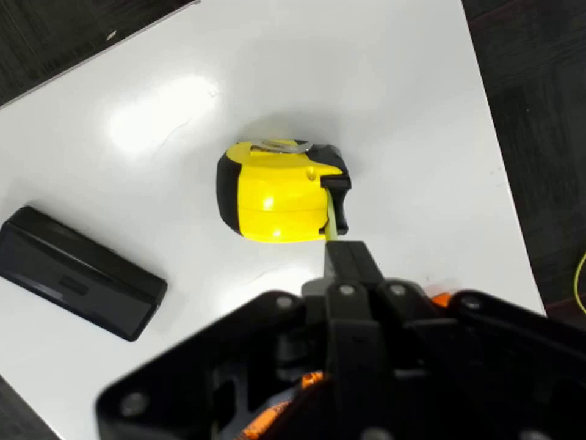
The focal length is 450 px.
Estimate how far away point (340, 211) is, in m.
0.24
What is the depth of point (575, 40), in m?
1.21
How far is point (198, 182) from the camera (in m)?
0.32
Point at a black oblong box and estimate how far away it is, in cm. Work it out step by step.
Position in the image: (52, 260)
Edge pixels: (60, 305), (93, 241)
Apparent span = sqrt((93 - 60)**2 + (305 - 241)**2) = 72 px
True span ~ 5.3 cm
Depth = focal length * true span / apparent span = 450 * 5.3 / 72 = 33.1 cm
